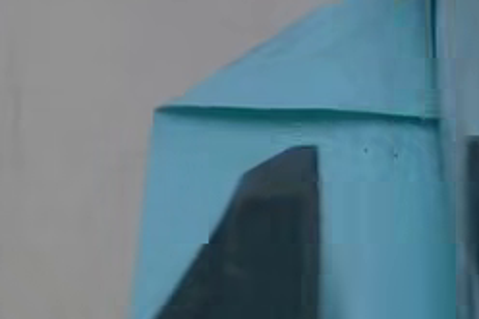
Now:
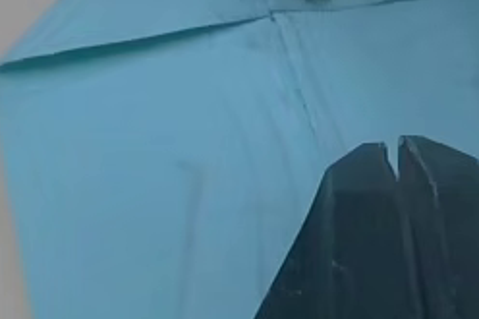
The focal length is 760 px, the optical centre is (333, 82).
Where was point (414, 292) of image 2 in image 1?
moved
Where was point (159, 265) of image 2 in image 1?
hidden
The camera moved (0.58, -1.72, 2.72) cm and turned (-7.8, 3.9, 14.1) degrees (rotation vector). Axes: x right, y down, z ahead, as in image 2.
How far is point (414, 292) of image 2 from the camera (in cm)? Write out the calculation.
Match in image 1: it moved, so can't triangulate
Estimated depth ≈ 6.5 cm
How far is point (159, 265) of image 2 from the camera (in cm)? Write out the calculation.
Match in image 1: hidden, so can't triangulate
Estimated depth ≈ 9.8 cm
